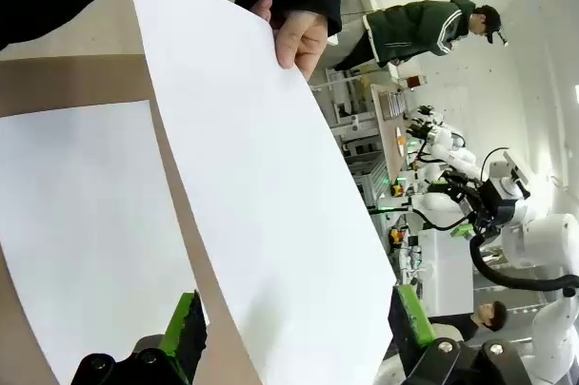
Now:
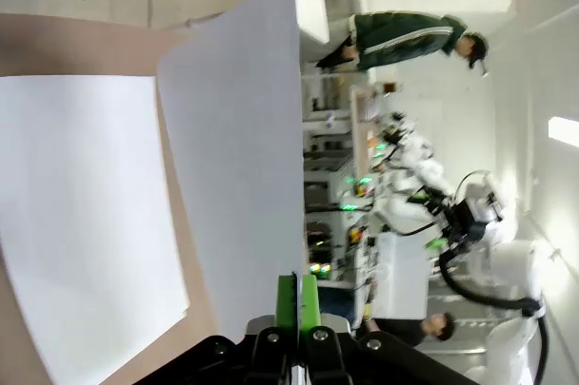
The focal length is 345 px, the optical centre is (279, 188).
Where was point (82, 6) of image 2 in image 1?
[92, 45]
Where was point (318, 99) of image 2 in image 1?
[345, 104]
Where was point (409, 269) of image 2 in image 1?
[456, 262]
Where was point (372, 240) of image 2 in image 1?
[415, 238]
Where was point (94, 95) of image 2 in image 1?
[93, 124]
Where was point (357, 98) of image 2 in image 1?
[379, 96]
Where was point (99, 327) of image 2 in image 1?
[122, 345]
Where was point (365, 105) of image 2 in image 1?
[388, 102]
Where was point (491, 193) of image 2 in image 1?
[515, 168]
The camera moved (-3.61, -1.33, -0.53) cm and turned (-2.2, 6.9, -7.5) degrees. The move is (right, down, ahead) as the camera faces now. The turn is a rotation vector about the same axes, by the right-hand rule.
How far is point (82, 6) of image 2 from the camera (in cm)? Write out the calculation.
Same point in image 1: (92, 45)
Lens distortion: too large to triangulate
Depth by eye ≈ 112.4 cm
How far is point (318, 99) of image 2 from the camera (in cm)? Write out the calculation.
Same point in image 1: (345, 104)
Lens distortion: small
With the camera's turn undone = (345, 104) rotated by (2.2, -6.9, 7.5) degrees = (314, 98)
Parallax in x = 314 - 318 = -4 px, too small to triangulate
Depth by eye ≈ 365.9 cm
